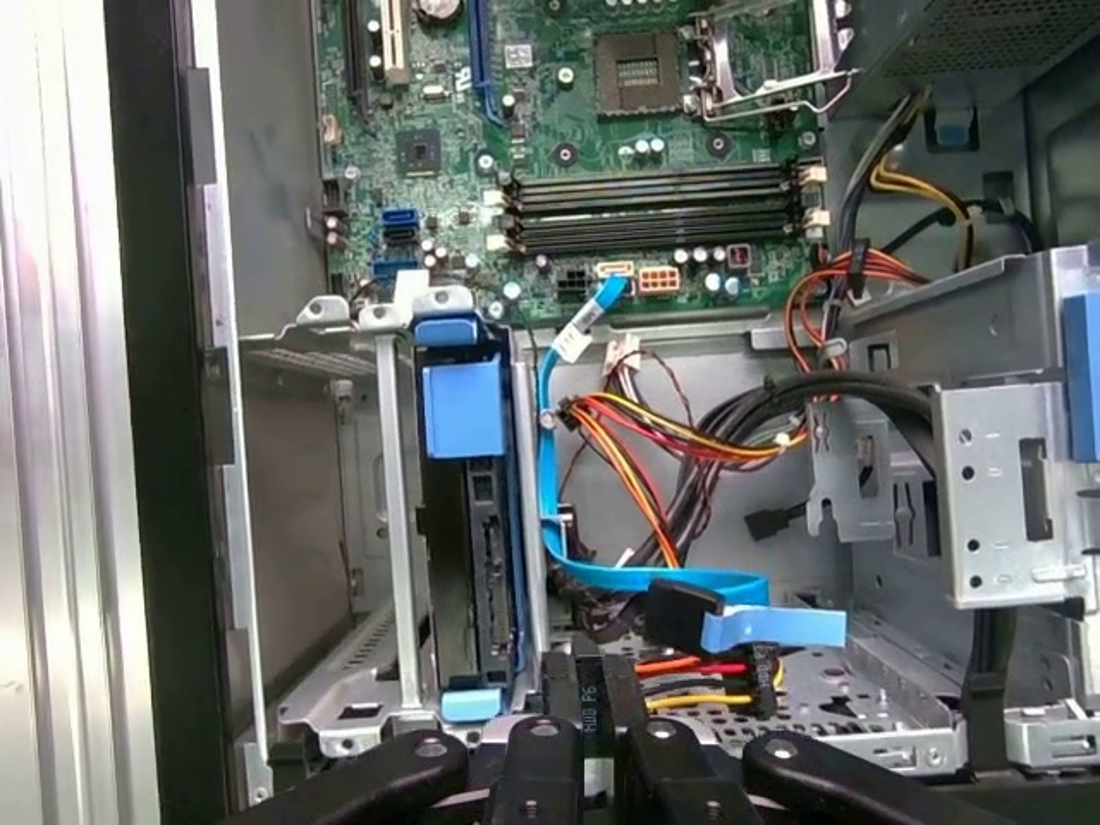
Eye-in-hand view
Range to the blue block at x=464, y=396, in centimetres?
19.4 cm
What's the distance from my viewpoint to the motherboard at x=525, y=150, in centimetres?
33.6 cm
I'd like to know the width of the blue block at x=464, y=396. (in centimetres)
2.2 cm
